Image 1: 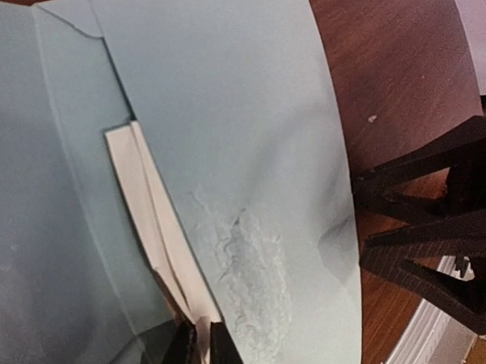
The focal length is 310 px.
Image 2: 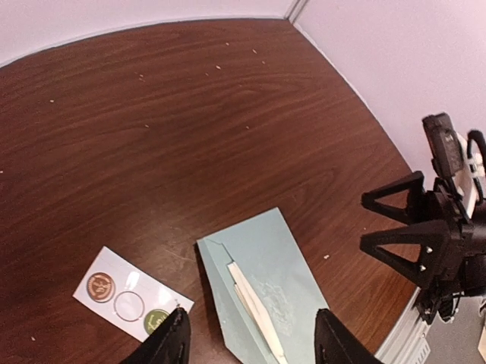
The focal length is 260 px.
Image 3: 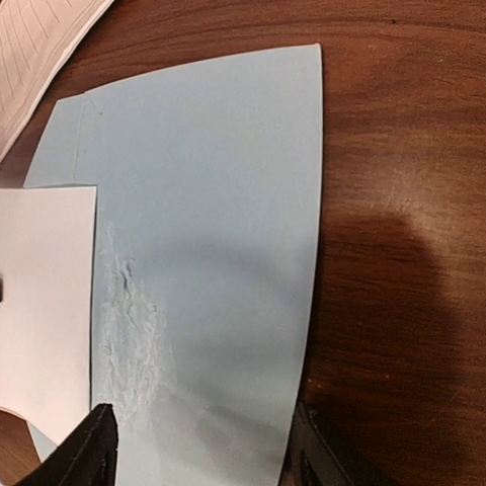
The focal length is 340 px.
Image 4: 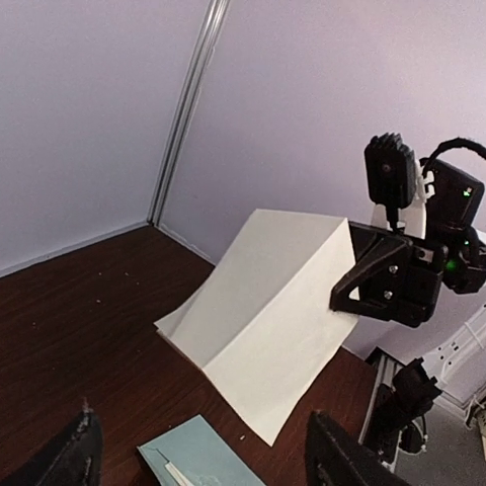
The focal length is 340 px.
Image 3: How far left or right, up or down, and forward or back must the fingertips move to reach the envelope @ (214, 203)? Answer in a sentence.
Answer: My fingers reach the envelope @ (214, 203) once I move 0.3 cm right, 5.3 cm up and 4.5 cm forward.
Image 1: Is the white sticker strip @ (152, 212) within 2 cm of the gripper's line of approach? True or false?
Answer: False.
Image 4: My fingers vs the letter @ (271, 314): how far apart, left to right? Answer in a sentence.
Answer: For the fingers to line up with the letter @ (271, 314), the hand should shift 3.7 cm right.
